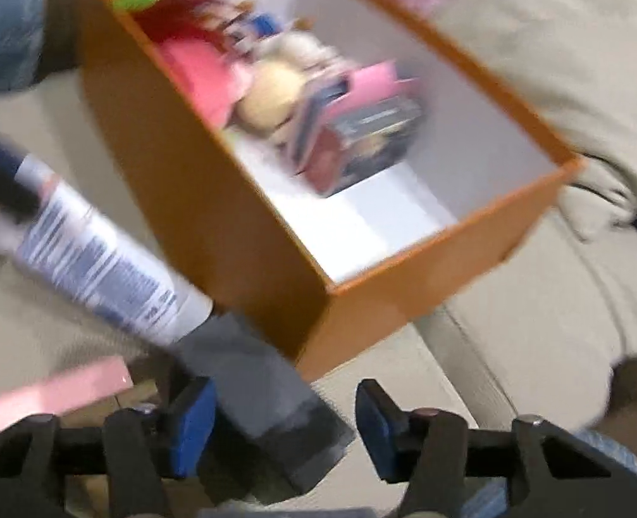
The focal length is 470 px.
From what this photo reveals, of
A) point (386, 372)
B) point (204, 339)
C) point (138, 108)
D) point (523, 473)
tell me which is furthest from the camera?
point (386, 372)

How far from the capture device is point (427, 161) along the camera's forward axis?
359 mm

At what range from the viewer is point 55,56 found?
1.094 feet

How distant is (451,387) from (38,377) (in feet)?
0.828

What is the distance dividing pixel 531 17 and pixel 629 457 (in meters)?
0.453

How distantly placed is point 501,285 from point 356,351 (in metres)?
0.151

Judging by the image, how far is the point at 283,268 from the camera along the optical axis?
0.164 meters

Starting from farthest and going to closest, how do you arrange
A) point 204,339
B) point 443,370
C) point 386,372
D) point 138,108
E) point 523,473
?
point 443,370 → point 386,372 → point 138,108 → point 204,339 → point 523,473

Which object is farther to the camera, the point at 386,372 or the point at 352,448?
the point at 386,372

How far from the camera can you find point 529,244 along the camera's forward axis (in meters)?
0.376

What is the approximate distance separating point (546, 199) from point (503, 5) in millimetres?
339

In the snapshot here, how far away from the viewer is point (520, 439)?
76 mm

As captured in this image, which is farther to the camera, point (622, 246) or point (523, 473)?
point (622, 246)

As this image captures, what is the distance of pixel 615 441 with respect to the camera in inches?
10.20

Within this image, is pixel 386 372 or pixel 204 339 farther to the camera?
pixel 386 372

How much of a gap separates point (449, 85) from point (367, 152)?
0.259 ft

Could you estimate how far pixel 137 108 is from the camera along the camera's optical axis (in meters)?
0.227

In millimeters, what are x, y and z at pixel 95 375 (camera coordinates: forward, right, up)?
(191, -99, -52)

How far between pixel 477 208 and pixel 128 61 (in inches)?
10.01

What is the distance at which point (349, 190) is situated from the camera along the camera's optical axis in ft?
1.138

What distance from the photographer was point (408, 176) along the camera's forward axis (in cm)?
37.3

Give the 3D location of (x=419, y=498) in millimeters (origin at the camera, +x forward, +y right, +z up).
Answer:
(62, 15, -34)

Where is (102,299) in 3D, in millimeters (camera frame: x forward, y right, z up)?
(192, -94, -17)
